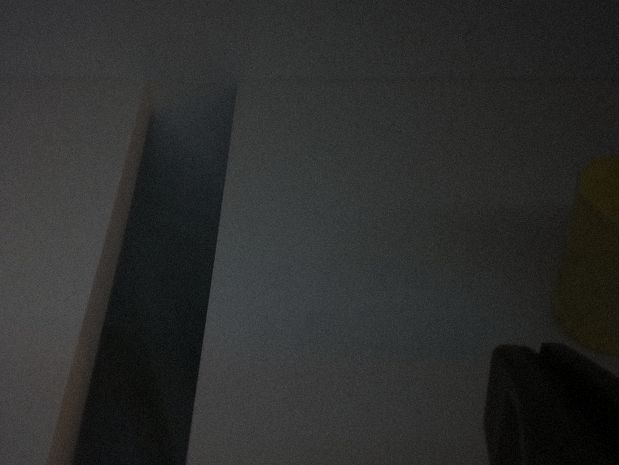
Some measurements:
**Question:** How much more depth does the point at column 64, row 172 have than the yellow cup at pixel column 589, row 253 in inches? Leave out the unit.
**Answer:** 6.8

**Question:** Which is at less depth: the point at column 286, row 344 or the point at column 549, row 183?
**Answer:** point at column 286, row 344

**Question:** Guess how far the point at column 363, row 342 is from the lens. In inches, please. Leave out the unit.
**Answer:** 12.5

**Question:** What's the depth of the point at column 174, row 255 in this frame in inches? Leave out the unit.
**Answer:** 27.3

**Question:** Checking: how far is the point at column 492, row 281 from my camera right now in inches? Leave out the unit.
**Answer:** 14.0

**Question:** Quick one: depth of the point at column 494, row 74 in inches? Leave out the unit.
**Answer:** 22.5

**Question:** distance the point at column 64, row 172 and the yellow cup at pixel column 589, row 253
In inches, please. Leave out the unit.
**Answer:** 14.4

